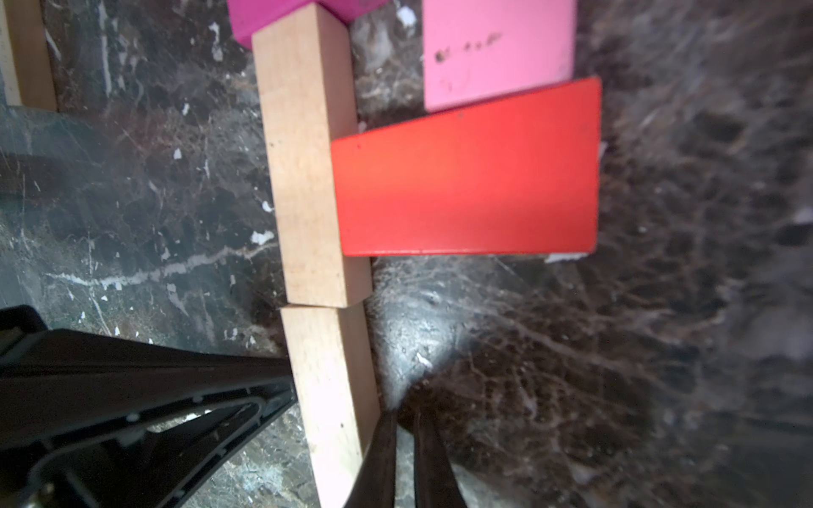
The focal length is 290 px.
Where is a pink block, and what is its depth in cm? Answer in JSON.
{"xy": [498, 46], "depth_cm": 5.6}
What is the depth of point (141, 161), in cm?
14.5
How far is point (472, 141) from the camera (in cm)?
6.1
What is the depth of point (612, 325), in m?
0.068
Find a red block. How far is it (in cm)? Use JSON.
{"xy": [478, 178], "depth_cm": 6.2}
